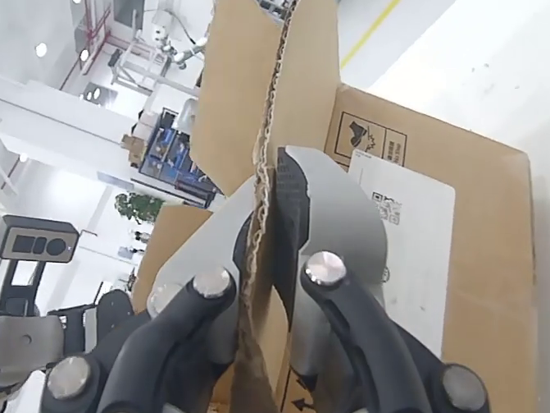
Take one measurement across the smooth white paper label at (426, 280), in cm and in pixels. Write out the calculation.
True size: about 9.5 cm
Endpoints: (398, 165), (442, 346)
Size in the image = sqrt((442 - 398)^2 + (346 - 165)^2) = 186 px
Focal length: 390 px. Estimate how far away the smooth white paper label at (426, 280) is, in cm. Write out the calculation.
Distance from the camera = focal length * true size / size in the image = 390 * 9.5 / 186 = 19.9 cm
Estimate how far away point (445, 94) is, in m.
0.464
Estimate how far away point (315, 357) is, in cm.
8.5
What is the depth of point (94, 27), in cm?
655.4
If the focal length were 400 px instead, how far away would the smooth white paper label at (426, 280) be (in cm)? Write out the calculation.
Distance from the camera = focal length * true size / size in the image = 400 * 9.5 / 186 = 20.4 cm
